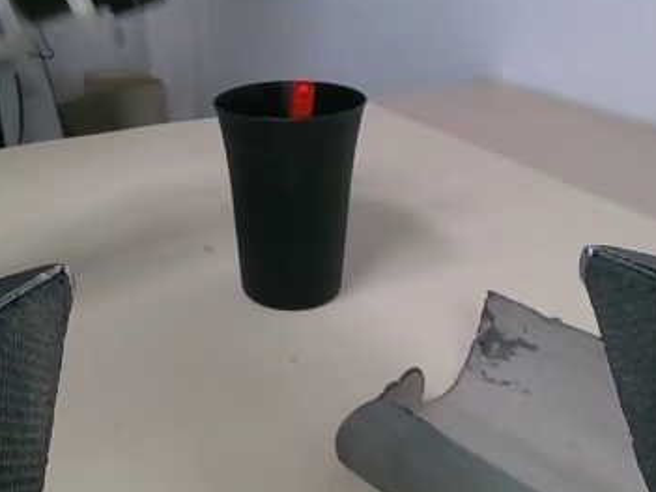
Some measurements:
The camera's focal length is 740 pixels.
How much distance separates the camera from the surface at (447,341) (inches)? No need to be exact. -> 16 in or so.
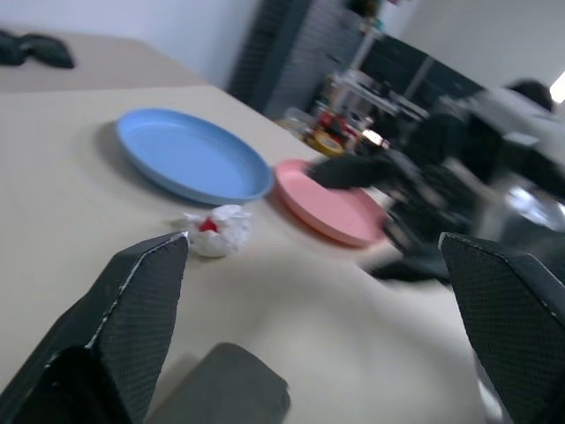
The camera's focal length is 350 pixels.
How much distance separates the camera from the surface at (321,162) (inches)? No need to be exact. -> 9 in or so.
